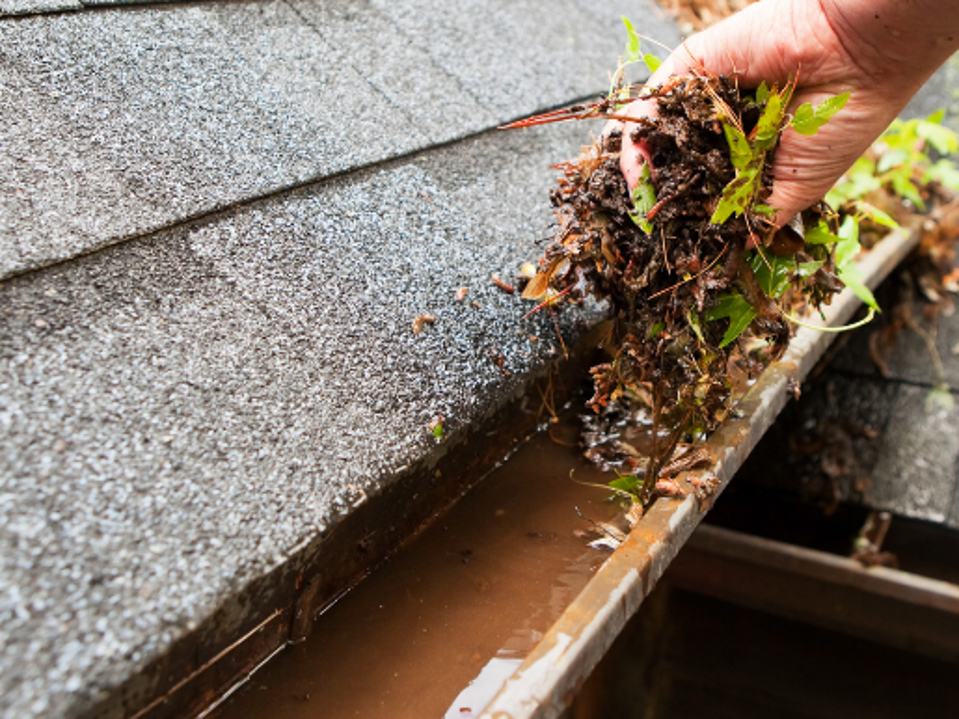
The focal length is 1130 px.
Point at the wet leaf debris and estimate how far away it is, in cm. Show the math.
Position in the image: (688, 263)
Edge pixels: (643, 501), (721, 77)
Apparent size = √((721 − 643)² + (501 − 77)²) = 431 px
Actual size ≈ 19.2 cm
Distance = focal length × actual size ÷ apparent size = 1130 × 19.2 ÷ 431 = 50.3 cm
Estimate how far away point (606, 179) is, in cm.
50.6
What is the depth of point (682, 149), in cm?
48.0
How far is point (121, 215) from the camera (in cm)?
44.3
